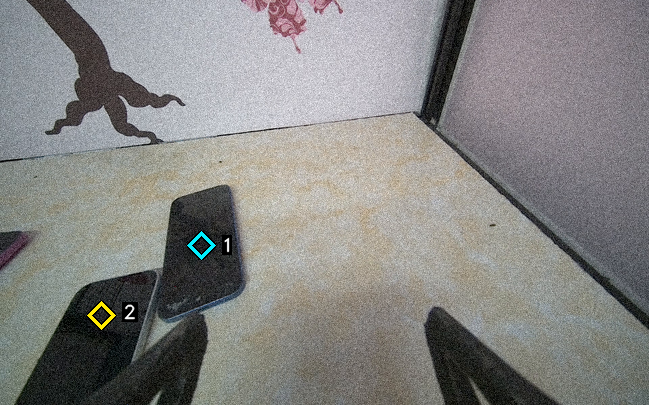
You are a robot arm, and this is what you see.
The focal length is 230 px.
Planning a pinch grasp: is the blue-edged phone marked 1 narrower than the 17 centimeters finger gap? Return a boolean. true
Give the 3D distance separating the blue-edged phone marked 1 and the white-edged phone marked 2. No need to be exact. 9 centimeters
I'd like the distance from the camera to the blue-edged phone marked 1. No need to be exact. 23 centimeters
